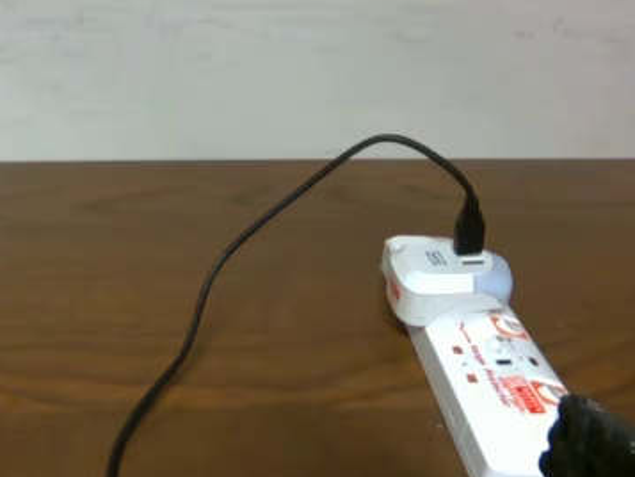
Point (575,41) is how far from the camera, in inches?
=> Around 23.5 in.
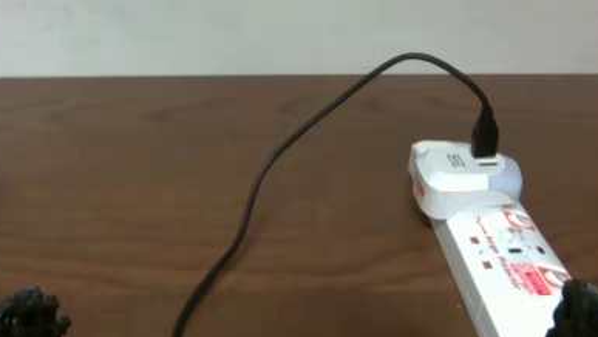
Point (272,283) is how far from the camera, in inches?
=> Around 12.8 in.
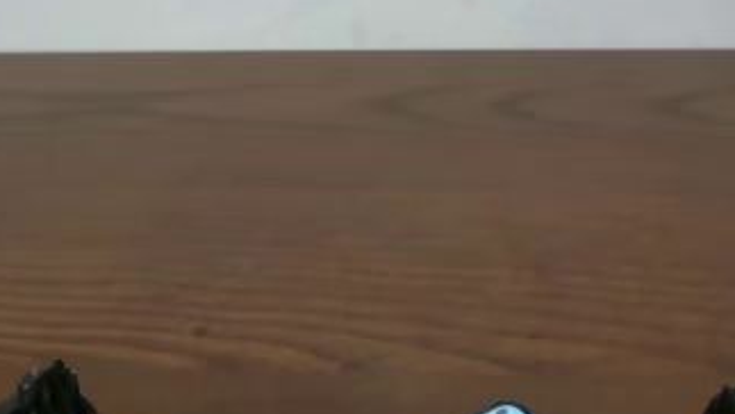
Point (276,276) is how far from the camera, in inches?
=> Around 14.9 in.
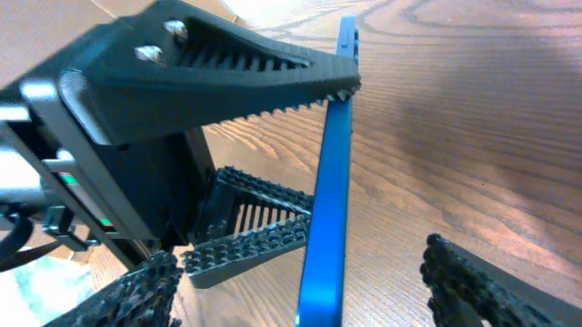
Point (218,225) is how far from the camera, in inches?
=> Around 6.0 in.
